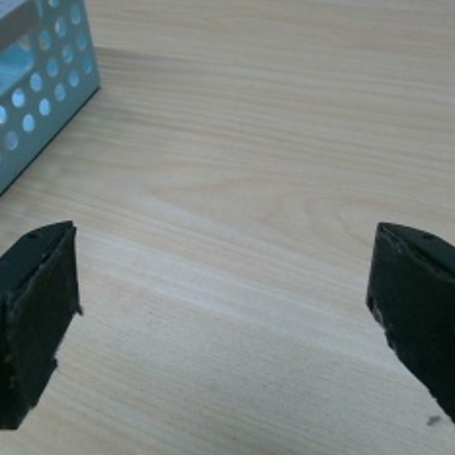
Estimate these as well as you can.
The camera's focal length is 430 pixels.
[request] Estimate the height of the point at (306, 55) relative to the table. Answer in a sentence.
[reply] Its height is 0.0 cm.
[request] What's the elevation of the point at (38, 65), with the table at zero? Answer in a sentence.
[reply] Its height is 4.5 cm.
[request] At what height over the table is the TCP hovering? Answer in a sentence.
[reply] The drop is 6.2 cm.
